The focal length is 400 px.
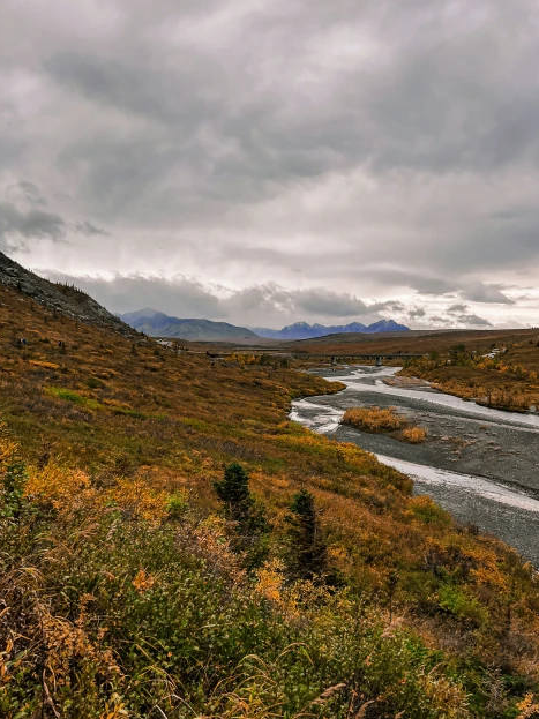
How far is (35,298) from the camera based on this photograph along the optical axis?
77.4 meters

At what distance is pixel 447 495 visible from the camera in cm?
2441

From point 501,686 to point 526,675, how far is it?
4.03ft

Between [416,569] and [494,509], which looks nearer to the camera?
[416,569]

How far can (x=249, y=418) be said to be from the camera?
39897 mm

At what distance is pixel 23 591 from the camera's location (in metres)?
3.28

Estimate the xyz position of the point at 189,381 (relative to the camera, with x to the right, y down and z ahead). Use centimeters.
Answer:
(-1073, 320, 5313)

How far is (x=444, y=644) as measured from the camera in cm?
840

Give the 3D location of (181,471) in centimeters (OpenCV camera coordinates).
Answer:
(-385, 498, 1709)

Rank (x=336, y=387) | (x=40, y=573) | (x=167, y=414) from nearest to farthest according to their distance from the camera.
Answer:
(x=40, y=573) → (x=167, y=414) → (x=336, y=387)

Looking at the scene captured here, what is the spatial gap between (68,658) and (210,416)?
3298cm

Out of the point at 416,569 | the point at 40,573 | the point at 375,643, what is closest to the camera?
the point at 40,573

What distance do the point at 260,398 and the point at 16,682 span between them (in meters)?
51.4

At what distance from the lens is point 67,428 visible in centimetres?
1786

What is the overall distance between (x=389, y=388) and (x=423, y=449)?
3824cm

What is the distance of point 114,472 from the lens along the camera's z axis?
46.0 feet

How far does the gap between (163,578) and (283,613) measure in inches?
93.7

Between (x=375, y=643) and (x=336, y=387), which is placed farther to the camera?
(x=336, y=387)

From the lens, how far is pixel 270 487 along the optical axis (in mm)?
19120

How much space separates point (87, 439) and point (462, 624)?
1515 centimetres

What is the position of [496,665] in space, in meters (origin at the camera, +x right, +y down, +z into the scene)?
(4.77, 6.45, 7.97)

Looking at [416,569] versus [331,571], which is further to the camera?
[416,569]

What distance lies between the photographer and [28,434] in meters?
14.9
